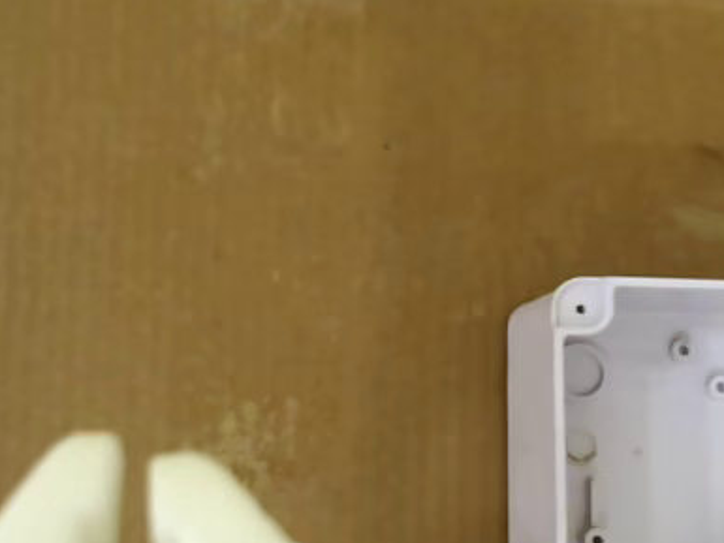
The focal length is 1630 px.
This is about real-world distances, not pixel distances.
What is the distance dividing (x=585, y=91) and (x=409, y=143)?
37 mm

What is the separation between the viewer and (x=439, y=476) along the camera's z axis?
0.300m

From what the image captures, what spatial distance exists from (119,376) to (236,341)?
0.88 inches

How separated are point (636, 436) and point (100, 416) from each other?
3.89 inches

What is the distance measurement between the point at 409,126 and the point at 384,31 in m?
0.020

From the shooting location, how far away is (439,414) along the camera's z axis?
0.988 feet

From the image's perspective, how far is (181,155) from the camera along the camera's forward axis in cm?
30.4

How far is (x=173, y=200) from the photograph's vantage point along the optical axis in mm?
302

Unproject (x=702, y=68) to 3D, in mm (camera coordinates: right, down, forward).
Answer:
(67, -40, 318)

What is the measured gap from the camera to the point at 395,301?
0.303 meters

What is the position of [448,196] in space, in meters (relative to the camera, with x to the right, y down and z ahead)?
(0.016, -0.014, 0.308)

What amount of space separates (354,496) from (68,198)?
0.253 feet

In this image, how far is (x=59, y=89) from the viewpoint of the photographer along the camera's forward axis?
11.95 inches

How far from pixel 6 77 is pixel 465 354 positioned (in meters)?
0.101

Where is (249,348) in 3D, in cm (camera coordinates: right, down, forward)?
(-2.1, 1.4, 29.8)

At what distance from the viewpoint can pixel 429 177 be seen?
0.308 metres

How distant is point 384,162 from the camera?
0.308 m

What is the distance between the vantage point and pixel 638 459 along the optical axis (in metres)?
0.300
